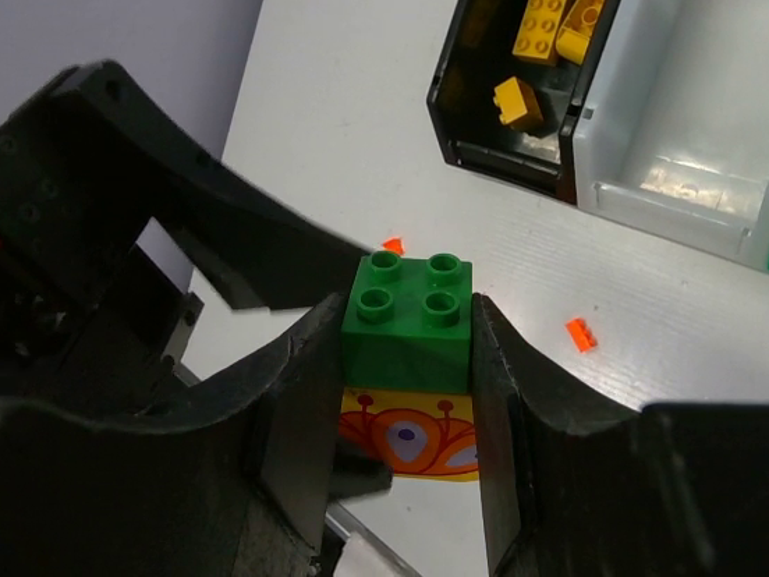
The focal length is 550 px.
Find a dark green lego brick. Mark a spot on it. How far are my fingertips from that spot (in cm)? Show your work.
Where the fingertips would meet: pixel (407, 307), depth: about 14.9 cm
Dark green lego brick: pixel (406, 325), depth: about 13.1 cm
Forward = object depth - fingertip depth = 13.1 - 14.9 = -1.8 cm
Right of the fingertips: about 0.0 cm
Down from the fingertips: about 0.2 cm
Distance = sqrt(forward^2 + right^2 + down^2) = sqrt((-1.8)^2 + 0.0^2 + 0.2^2) = 1.8 cm
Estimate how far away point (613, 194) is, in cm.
35.7
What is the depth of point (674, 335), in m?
0.37
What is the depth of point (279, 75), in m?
0.63
